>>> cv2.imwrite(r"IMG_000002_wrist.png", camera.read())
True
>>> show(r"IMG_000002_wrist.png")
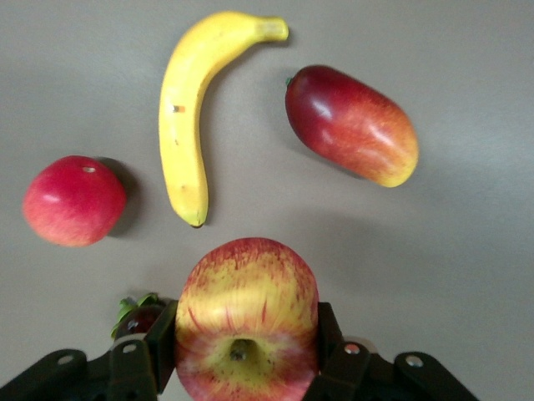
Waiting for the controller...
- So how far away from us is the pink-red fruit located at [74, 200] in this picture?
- around 25.9 centimetres
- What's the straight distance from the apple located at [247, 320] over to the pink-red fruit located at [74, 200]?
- around 20.9 centimetres
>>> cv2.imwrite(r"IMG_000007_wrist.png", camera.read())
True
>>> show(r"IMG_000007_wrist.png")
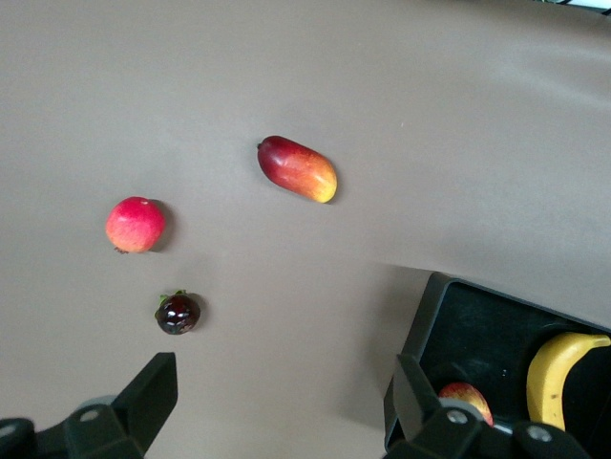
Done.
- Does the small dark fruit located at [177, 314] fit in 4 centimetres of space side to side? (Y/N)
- N
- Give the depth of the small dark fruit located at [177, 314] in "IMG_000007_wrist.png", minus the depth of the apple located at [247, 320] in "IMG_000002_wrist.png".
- 41.1 centimetres
